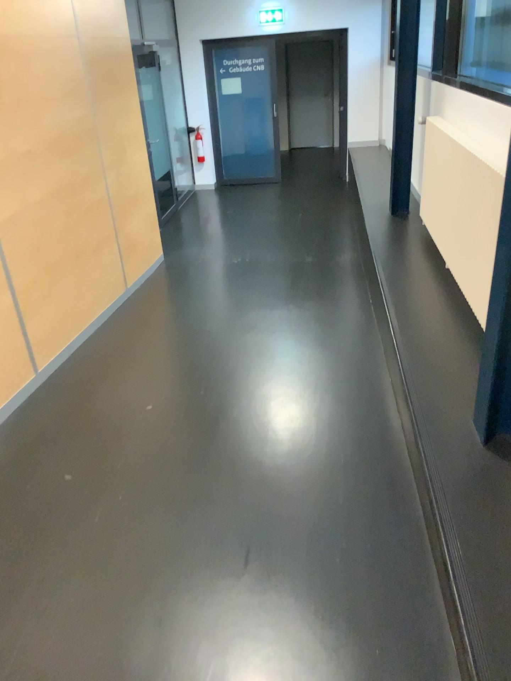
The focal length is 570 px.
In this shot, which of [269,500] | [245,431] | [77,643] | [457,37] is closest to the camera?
[77,643]

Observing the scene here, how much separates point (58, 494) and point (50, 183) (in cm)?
198

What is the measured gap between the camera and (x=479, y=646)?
148cm

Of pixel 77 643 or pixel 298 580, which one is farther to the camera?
pixel 298 580

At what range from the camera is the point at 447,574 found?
5.74ft

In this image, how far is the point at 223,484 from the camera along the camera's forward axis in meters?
2.35

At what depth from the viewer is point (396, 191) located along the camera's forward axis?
15.8 feet

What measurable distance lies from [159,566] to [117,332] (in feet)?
7.69

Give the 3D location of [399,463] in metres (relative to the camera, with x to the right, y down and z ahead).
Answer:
(0.62, 0.55, 2.40)

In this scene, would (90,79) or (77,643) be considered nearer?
(77,643)

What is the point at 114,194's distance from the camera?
4.47 m

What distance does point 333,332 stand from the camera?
3762 mm

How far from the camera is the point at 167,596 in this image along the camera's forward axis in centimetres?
182

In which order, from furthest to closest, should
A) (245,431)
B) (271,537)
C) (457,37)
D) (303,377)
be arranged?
1. (457,37)
2. (303,377)
3. (245,431)
4. (271,537)

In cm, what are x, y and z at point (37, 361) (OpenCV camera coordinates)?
(-128, 17, 332)

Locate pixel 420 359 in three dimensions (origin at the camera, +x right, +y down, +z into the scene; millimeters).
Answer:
(804, 126, 2736)

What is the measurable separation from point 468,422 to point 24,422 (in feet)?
7.11

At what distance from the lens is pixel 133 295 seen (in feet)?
15.7

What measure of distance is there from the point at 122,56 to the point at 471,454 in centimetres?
392

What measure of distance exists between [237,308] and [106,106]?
1841mm

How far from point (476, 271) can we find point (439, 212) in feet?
3.23

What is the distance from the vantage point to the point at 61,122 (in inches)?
142

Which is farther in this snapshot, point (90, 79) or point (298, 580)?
point (90, 79)
